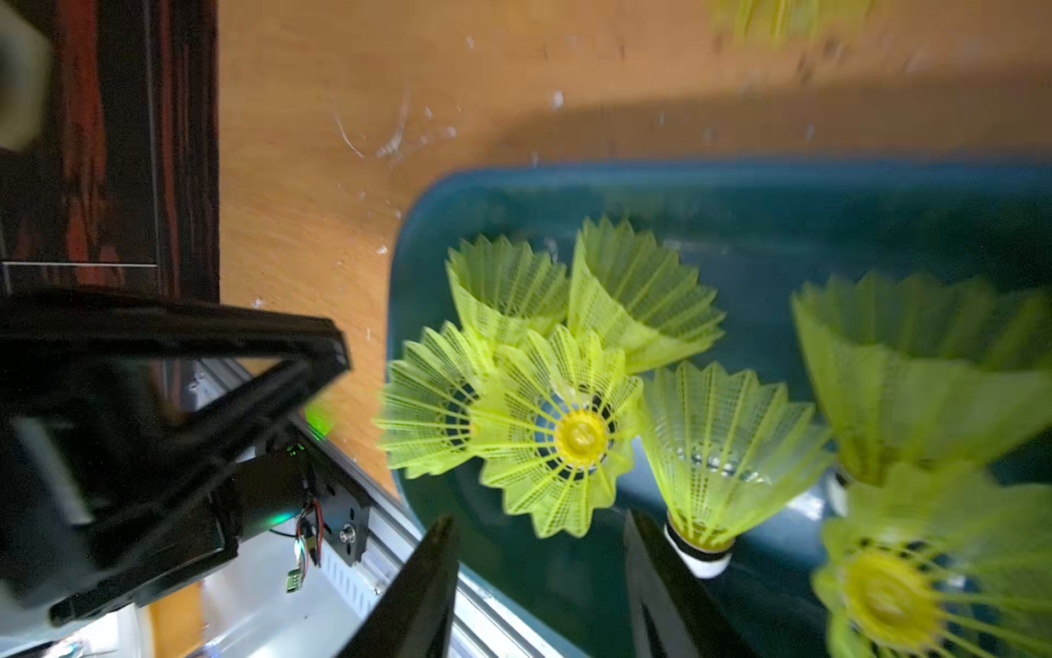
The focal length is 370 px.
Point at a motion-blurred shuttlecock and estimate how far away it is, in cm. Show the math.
Pixel: (560, 414)
Endpoints: (518, 513), (599, 340)
Size in pixels = sqrt((599 - 518)^2 + (513 - 340)^2) = 191 px
Actual size ≈ 7.1 cm
Depth = focal length * actual size / size in pixels = 370 * 7.1 / 191 = 13.8 cm
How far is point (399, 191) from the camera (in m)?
0.265
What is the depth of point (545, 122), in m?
0.197
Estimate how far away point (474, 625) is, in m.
0.257
